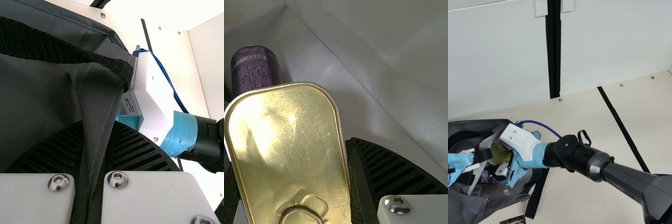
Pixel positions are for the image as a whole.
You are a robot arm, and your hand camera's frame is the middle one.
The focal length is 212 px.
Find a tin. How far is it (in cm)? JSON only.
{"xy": [289, 139], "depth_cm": 9.7}
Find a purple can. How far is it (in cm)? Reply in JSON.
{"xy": [255, 68], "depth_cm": 21.7}
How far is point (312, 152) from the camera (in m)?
0.10
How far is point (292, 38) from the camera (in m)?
0.31
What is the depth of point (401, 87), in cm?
23.9
